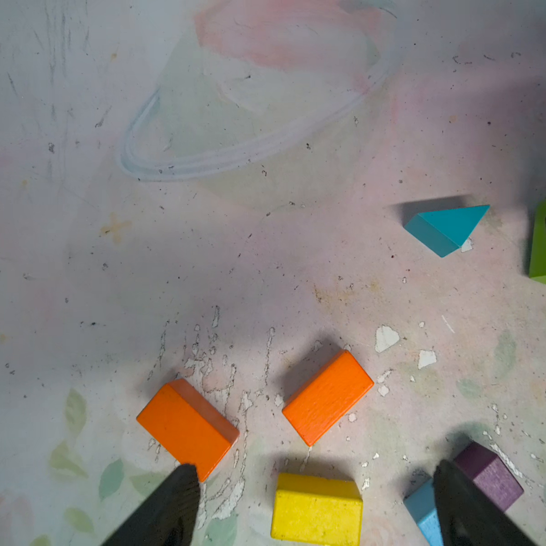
Would you mind estimating how wide the glossy orange brick seen at (341, 383) is? (in centimetres) 3.1 centimetres
What would the glossy orange brick seen at (341, 383) measure tip to tip? (in centimetres) 5.8 centimetres
